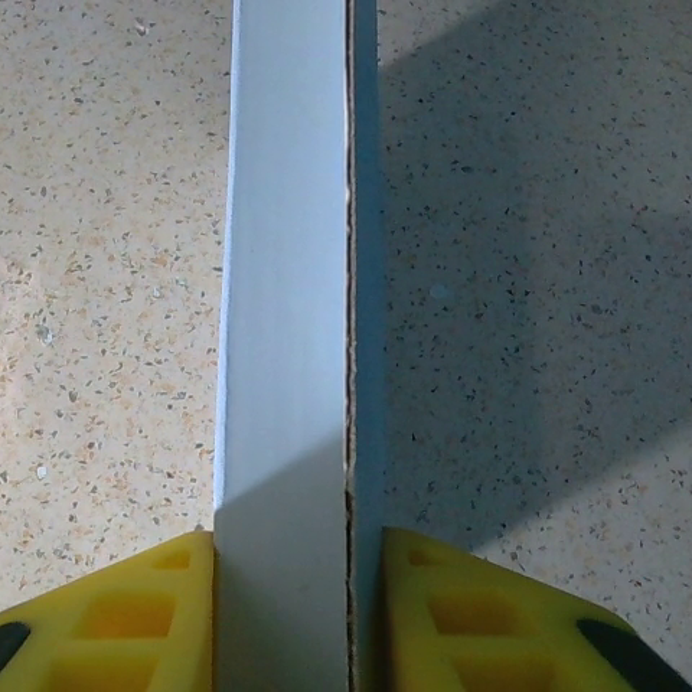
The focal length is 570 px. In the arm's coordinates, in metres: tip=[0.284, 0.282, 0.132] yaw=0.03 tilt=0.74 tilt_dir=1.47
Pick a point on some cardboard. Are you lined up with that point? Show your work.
Cardboard: at (299, 446)
Spot straight below the gripper: (298, 561)
Offset right in the picture ≈ -0.001 m
Offset up in the picture ≈ 0.017 m
Picture right, in the arm's axes = (cos(yaw), sin(yaw)) = (cos(0.03), sin(0.03)) = (1.000, 0.030)
Picture up, in the arm's axes = (-sin(yaw), cos(yaw)) = (-0.030, 1.000)
Move = offset right × picture right + offset up × picture up = -0.001 × (1.000, 0.030) + 0.017 × (-0.030, 1.000) = (-0.002, 0.017) m
Target = tip + move = (0.284, 0.282) + (-0.002, 0.017) = (0.282, 0.299) m
Distance to move = √((-0.002)² + 0.017²) = 0.017 m
Lined up (within 0.02 m)? 0.017 < 0.02, so yes
